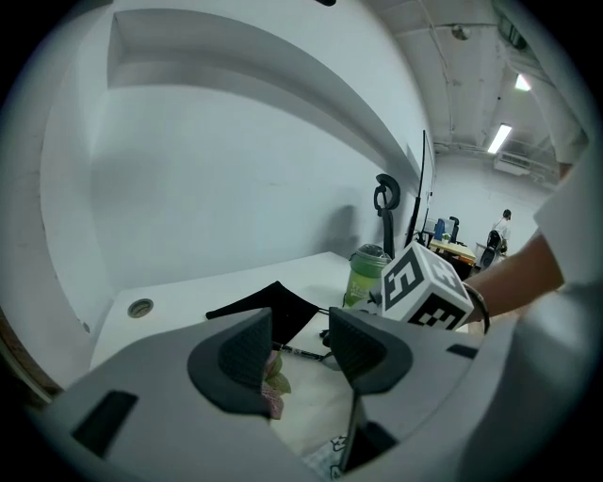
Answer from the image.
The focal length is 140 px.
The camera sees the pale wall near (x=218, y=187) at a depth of 377 millimeters.
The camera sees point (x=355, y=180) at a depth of 783 millimeters.
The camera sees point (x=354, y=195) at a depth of 815 millimeters.
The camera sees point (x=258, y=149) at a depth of 414 millimeters.
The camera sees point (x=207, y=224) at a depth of 385 millimeters.
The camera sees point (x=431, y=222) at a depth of 1930 millimeters.
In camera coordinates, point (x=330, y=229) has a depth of 752 millimeters.
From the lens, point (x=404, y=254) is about 133 millimeters away.
